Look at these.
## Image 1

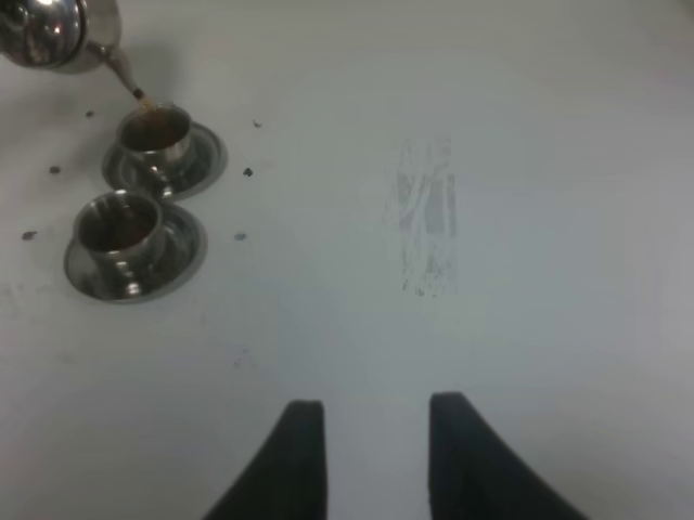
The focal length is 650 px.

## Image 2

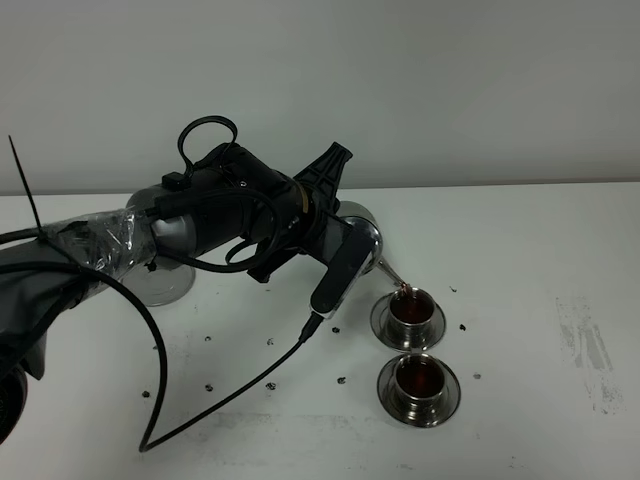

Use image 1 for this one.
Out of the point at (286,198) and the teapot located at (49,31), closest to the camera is the teapot located at (49,31).
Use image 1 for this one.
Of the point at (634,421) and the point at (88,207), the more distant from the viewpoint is the point at (88,207).
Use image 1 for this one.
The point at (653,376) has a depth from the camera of 0.398 meters.
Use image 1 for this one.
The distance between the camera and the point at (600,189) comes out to 0.501 meters.
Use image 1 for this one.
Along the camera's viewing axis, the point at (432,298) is 0.443 meters out.
